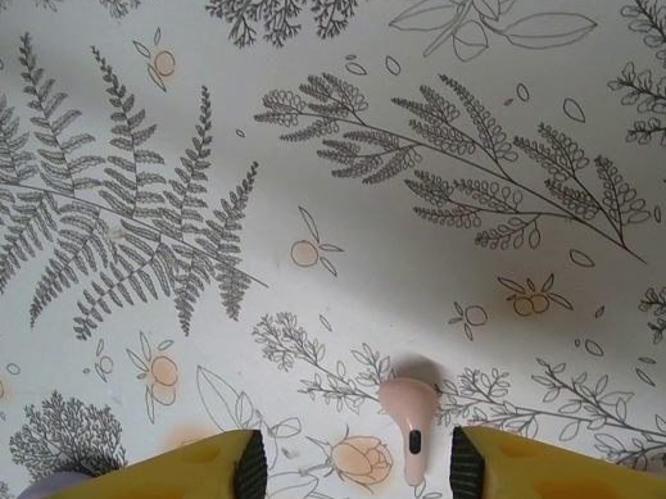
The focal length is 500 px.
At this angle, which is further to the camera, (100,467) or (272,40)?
(100,467)

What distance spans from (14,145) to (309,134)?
0.11m

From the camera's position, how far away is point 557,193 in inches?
4.91

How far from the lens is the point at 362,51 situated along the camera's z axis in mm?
137

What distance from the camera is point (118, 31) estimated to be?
0.528ft

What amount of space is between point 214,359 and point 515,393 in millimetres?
93

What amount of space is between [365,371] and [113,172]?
0.343 ft

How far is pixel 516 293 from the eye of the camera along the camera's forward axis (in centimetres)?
13.1

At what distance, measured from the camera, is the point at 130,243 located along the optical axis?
16.9 cm

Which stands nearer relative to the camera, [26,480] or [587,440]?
[587,440]

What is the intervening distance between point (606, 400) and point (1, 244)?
0.21 meters

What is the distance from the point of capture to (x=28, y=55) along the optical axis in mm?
174

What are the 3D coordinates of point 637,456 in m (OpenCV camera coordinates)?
(0.079, 0.054, 0.125)

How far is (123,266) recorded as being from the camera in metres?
0.17

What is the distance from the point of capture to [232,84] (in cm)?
15.0

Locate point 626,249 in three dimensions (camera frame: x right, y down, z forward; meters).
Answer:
(0.073, 0.000, 0.121)

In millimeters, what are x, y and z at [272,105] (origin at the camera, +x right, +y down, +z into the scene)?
(-17, -42, 147)

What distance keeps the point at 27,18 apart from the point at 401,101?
13.2cm

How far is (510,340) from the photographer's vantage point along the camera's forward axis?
0.435ft

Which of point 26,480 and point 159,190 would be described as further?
point 26,480

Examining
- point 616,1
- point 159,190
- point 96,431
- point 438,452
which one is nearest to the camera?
point 616,1

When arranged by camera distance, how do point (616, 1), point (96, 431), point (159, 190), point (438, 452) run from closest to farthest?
point (616, 1)
point (438, 452)
point (159, 190)
point (96, 431)
